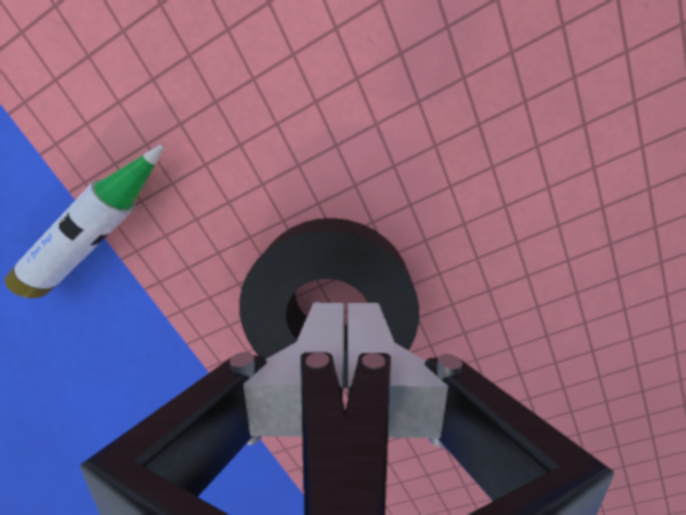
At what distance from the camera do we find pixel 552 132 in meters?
0.106

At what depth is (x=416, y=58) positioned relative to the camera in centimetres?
10.1

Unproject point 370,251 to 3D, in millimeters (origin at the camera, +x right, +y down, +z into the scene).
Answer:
(9, -2, 105)

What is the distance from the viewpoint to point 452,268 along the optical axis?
12.6 cm

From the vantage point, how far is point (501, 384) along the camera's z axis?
0.476ft

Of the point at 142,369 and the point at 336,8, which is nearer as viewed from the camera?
the point at 336,8

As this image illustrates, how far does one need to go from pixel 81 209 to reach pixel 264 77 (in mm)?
80

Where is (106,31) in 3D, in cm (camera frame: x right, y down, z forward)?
(-7.8, -7.5, 10.3)

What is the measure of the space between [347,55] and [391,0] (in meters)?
0.020

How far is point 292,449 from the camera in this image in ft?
0.550

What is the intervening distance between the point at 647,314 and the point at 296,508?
20.8cm

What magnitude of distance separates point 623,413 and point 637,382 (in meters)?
0.019

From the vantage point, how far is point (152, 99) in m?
0.109

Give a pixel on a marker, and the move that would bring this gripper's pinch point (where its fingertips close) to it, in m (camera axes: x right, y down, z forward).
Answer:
(81, 228), offset (-0.096, -0.030, 0.020)

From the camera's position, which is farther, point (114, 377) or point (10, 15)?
point (114, 377)

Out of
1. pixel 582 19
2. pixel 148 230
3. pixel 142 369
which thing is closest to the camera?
pixel 582 19

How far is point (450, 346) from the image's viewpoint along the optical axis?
0.139m

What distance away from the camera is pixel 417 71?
102mm
